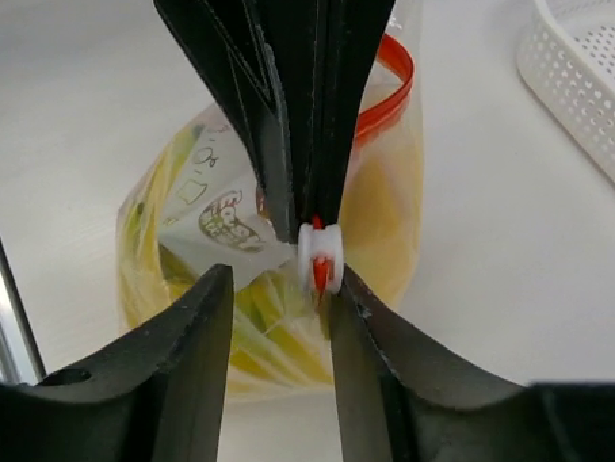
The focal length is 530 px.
How far away from the viewer does the spot at pixel x=346, y=96 sit?
A) 11.6 cm
B) 5.6 cm
Answer:
A
Quick one: how much further out is the spot at pixel x=325, y=461 than the spot at pixel x=199, y=339?
A) 14.4 cm
B) 25.5 cm
Answer:
B
closer to camera: the spot at pixel x=604, y=281 or the spot at pixel x=282, y=22?
A) the spot at pixel x=604, y=281
B) the spot at pixel x=282, y=22
Answer:
B
How far back from the lens is the spot at pixel x=561, y=361?
A) 63.9 cm
B) 40.4 cm
C) 159.6 cm
D) 101.0 cm
Answer:
B
What's the camera's distance to the spot at pixel x=408, y=375?
A) 22.7 cm
B) 7.6 cm
C) 4.4 cm
D) 13.2 cm
Answer:
B
The spot at pixel x=325, y=461 is how far from the spot at pixel x=199, y=339?
A) 56.3 cm
B) 28.8 cm
Answer:
B
